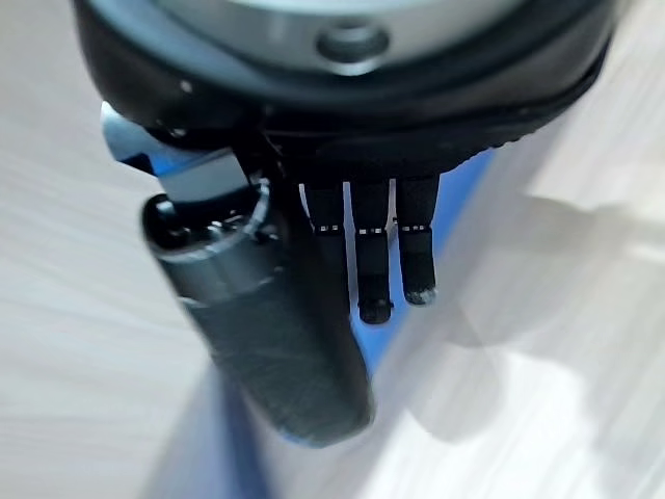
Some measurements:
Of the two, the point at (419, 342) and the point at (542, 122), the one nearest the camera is the point at (542, 122).
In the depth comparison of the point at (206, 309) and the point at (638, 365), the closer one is the point at (206, 309).
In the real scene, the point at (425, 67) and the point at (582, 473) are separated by 5 inches, point to point.
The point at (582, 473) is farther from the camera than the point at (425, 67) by 2 inches.
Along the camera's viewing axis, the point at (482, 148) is 3 inches out.
